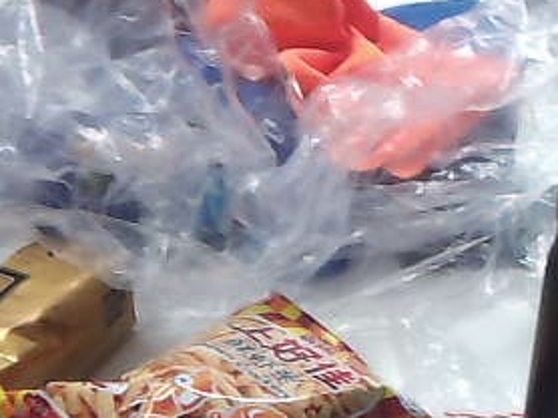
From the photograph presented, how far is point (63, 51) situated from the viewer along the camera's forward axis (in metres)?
0.499

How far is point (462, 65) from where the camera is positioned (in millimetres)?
501

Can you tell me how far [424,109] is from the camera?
1.674ft

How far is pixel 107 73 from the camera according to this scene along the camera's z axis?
50.0cm

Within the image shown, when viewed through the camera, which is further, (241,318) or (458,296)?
(458,296)

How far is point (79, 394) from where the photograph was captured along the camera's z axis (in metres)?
0.418

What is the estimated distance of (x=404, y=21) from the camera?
2.445 feet

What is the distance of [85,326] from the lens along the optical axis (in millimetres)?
514

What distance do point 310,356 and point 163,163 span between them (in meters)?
0.128

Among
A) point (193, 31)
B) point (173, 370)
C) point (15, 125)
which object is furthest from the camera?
point (193, 31)

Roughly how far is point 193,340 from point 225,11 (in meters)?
0.205

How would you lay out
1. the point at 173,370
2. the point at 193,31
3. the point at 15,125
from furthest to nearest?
1. the point at 193,31
2. the point at 15,125
3. the point at 173,370

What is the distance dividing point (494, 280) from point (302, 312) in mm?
126

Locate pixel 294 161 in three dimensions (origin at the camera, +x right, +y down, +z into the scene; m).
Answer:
(0.008, -0.026, 0.511)

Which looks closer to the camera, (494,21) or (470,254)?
(494,21)

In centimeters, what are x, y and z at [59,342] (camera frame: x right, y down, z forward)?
(-11.2, 7.0, 49.5)

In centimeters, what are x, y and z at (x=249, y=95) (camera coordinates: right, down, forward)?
(-1.6, -6.5, 54.0)

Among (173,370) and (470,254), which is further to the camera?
(470,254)

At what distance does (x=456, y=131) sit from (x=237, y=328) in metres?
0.198

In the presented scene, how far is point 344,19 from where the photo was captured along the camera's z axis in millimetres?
662

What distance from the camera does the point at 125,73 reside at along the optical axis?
500mm

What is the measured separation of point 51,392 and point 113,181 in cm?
12.4

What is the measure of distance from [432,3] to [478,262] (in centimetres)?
28.6
